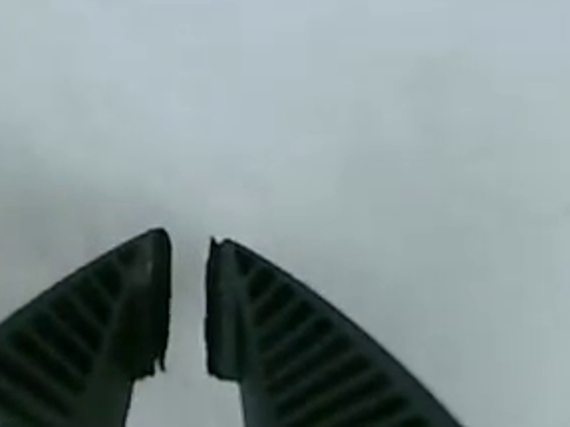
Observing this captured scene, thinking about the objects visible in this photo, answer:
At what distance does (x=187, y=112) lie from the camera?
13.9 cm

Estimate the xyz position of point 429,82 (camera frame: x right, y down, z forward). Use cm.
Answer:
(2.2, -2.0, 13.8)

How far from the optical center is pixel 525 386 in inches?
6.70

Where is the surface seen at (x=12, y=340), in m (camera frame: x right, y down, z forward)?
(-0.033, 0.015, 0.107)

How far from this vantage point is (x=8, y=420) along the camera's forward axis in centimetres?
9.6

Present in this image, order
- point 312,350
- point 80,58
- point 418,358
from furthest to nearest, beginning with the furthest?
point 418,358 → point 80,58 → point 312,350

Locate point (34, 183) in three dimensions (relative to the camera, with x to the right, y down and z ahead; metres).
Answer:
(-0.041, -0.005, 0.145)

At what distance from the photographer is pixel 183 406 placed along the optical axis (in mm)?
171

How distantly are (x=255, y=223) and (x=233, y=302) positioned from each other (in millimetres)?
30

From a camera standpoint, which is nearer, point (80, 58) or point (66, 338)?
point (66, 338)

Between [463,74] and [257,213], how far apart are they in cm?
4.0

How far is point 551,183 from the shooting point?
0.148m

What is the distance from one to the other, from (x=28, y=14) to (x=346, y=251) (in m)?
0.065

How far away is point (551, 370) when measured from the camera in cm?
16.8

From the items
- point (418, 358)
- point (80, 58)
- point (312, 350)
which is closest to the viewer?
point (312, 350)

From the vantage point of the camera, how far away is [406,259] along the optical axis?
0.507ft

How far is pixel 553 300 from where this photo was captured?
0.526 feet

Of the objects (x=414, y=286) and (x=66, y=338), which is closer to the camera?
(x=66, y=338)

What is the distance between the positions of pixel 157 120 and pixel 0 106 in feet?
0.081

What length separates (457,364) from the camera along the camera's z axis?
0.167m

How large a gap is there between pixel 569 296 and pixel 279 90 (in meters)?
0.064

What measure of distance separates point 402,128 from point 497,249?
1.14 inches

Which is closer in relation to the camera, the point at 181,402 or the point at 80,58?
the point at 80,58
